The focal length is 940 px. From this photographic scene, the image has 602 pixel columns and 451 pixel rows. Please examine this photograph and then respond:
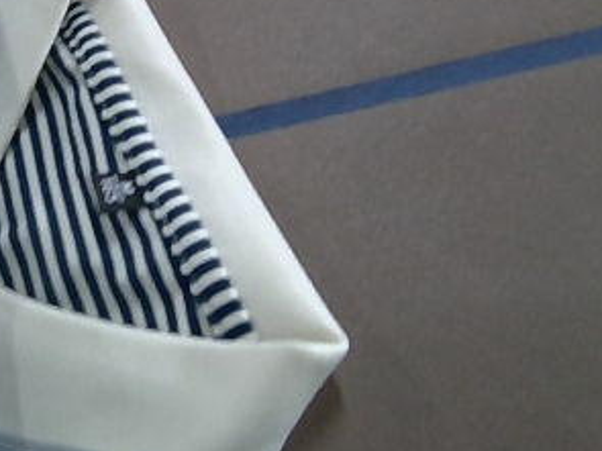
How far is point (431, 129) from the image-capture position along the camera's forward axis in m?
0.29

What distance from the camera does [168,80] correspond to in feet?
0.96

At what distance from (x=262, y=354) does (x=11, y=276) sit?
8.3 cm

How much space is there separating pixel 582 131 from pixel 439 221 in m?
0.05

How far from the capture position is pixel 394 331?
262mm

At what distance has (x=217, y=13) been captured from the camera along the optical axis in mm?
318

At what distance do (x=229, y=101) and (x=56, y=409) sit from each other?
114mm

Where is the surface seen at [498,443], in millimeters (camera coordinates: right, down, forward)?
(49, 55, 247)

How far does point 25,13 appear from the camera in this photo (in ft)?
0.99

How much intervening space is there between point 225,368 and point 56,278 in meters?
0.06

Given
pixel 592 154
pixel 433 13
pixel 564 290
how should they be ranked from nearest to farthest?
1. pixel 564 290
2. pixel 592 154
3. pixel 433 13

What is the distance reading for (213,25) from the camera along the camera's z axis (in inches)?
12.44

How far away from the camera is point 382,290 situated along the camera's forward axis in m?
0.27

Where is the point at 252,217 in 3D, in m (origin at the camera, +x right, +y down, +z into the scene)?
(-0.014, -0.002, 0.267)

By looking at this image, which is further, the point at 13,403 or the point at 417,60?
the point at 417,60

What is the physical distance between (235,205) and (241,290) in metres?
0.03

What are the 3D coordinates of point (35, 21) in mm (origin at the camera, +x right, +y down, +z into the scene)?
(-86, -67, 299)

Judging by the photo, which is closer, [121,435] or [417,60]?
[121,435]

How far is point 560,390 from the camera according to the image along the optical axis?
0.25m

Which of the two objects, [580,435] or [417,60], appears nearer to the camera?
[580,435]

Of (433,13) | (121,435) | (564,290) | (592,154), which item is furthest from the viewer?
(433,13)

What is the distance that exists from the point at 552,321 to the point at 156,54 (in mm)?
142

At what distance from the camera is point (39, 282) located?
10.47 inches
